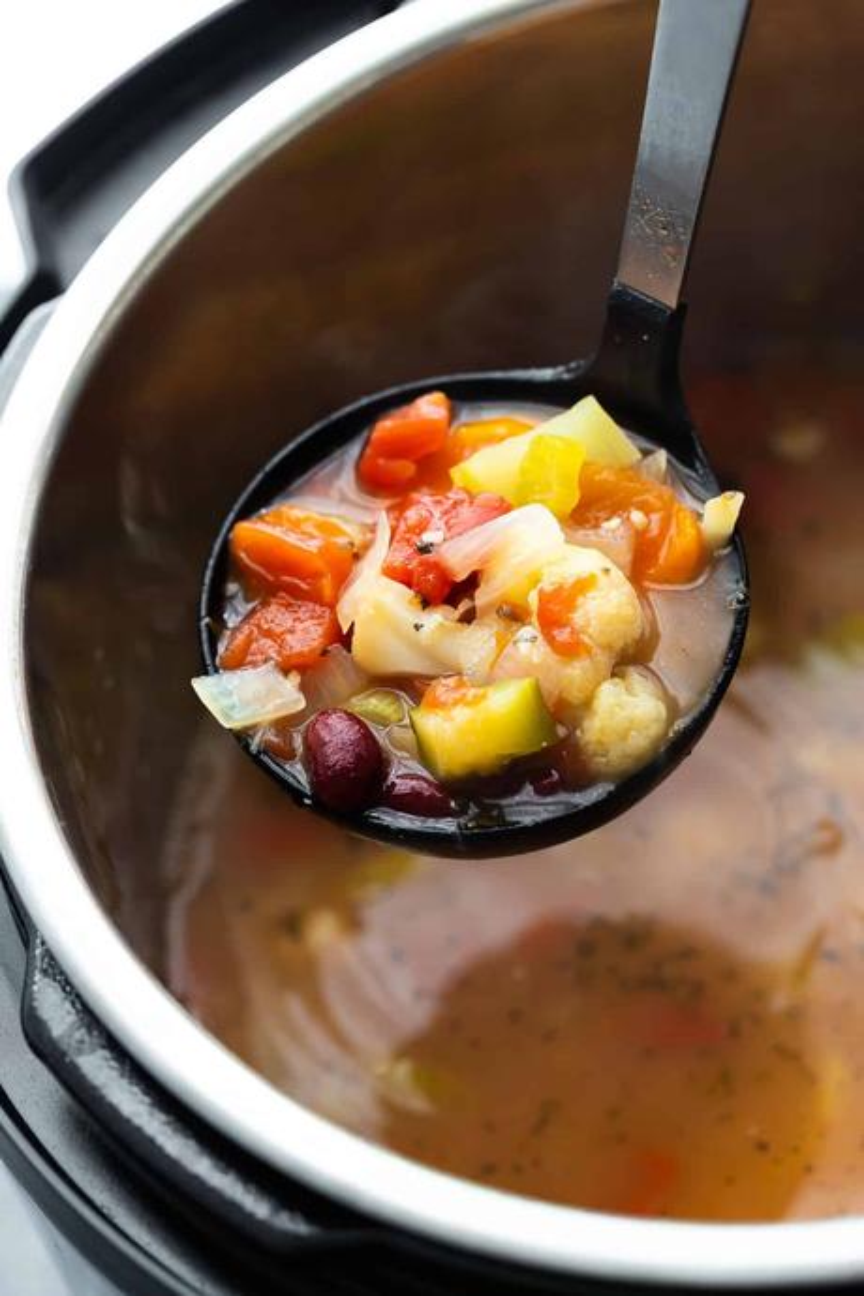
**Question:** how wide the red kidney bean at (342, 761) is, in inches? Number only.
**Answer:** 0.5

